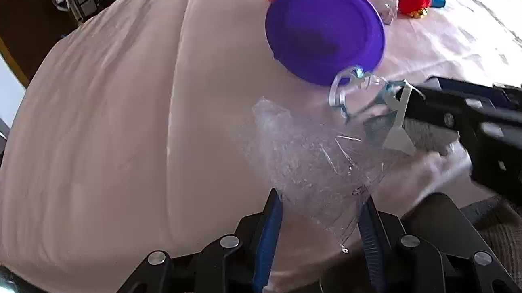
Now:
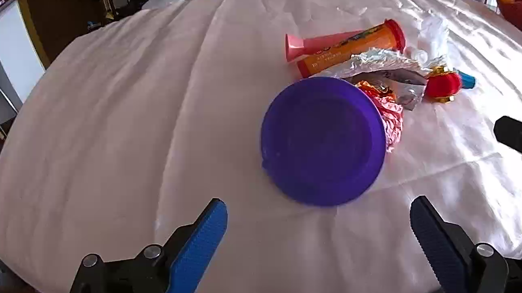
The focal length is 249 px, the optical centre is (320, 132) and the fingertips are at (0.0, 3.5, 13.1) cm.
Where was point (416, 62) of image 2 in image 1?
out of view
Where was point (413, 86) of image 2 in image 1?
[387, 1]
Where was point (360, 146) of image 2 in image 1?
[358, 29]
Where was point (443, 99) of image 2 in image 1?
[416, 14]
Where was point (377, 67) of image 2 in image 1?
out of view
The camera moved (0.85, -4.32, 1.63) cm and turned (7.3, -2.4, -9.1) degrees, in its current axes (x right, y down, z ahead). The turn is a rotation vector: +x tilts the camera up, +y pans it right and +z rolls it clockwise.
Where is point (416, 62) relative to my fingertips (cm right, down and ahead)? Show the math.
Match in image 1: out of view, so can't triangulate
Estimated depth ≈ 17.2 cm
Right of the camera ≈ 7.1 cm
Down from the camera ≈ -5.2 cm
From the fingertips = (right, down, depth) − fingertips = (7.1, -5.2, 17.2) − (0.0, 3.5, 13.1) = (7.1, -8.7, 4.1) cm
Between the fingers? no
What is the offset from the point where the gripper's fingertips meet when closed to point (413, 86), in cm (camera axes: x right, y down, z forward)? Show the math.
Match in image 1: (387, 1)
Lens distortion: too large to triangulate
Estimated depth ≈ 18.9 cm
Right of the camera ≈ 7.5 cm
Down from the camera ≈ -3.7 cm
From the fingertips = (right, down, depth) − fingertips = (7.5, -3.7, 18.9) − (0.0, 3.5, 13.1) = (7.5, -7.2, 5.8) cm
Between the fingers? no
